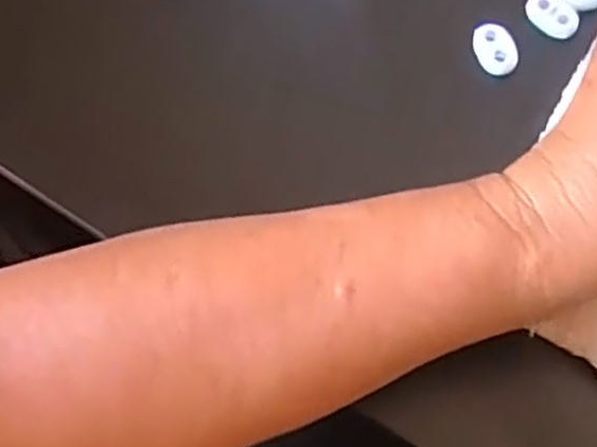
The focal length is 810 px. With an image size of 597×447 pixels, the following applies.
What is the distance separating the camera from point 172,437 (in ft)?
0.76

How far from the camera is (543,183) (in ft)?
0.72

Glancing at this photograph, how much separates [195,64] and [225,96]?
0.064 ft

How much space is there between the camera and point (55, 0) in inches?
13.96

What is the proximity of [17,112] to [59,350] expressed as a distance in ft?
0.47

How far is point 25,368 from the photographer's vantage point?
0.776 ft

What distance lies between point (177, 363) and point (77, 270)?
4.4 cm

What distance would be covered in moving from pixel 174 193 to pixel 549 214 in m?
0.19

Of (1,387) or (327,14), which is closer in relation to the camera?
(1,387)

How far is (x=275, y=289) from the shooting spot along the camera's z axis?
22.9 centimetres

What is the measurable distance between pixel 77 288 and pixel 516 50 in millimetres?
190

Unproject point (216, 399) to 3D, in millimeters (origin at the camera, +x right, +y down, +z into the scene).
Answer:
(-23, 50, 232)

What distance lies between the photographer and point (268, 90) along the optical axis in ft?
1.18

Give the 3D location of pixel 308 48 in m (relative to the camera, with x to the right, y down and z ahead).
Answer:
(0.005, -0.078, 0.355)

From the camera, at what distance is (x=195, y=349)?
23.0cm

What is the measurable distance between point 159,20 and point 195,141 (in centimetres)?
5.6

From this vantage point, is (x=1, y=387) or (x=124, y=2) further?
(x=124, y=2)

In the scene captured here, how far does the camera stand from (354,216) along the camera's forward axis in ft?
0.77

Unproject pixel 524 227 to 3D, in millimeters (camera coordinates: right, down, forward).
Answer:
(62, 1, 217)

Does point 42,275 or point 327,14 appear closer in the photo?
point 42,275

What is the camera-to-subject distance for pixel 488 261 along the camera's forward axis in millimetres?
215
